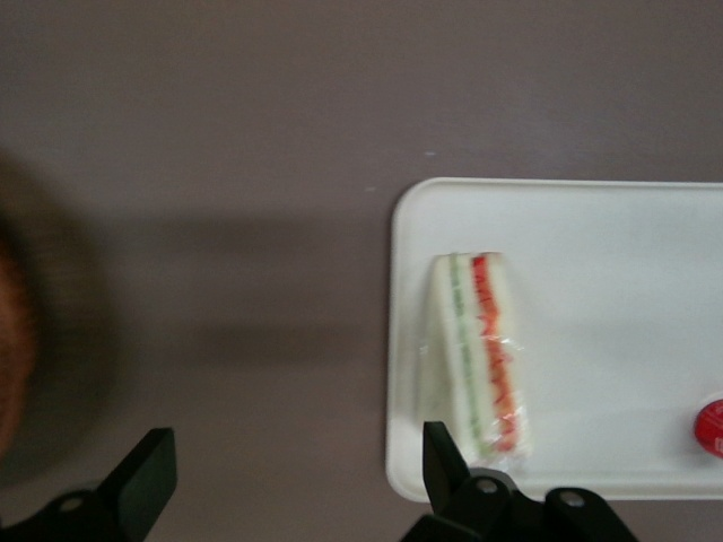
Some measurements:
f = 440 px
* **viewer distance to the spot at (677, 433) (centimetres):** 35.9
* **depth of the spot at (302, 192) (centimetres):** 32.6
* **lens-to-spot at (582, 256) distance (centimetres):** 33.3
